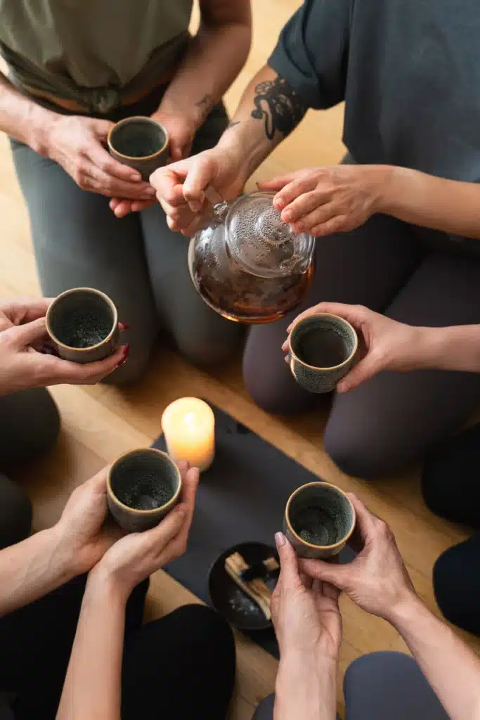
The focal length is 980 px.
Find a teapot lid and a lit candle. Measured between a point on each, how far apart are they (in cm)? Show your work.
Teapot lid: pixel (265, 238), depth ≈ 93.7 cm
Lit candle: pixel (190, 432), depth ≈ 119.7 cm
Gap across the image ≈ 22.3 cm
Depth gap = 119.7 - 93.7 = 26.0 cm
Total distance = √(gap across the image² + depth gap²) = √(22.3² + 26.0²) = 34.3 cm
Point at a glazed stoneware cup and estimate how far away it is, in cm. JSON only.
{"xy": [143, 489], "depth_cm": 103.1}
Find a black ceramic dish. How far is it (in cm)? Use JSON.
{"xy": [234, 594], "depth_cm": 118.4}
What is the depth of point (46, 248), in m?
1.231
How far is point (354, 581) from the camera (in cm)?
96.2
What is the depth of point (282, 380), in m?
1.260
